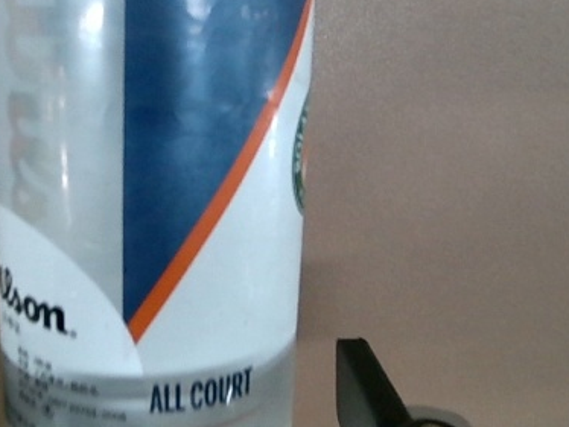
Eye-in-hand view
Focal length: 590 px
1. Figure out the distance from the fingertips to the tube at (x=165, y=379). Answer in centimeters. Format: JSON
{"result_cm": 5.0}
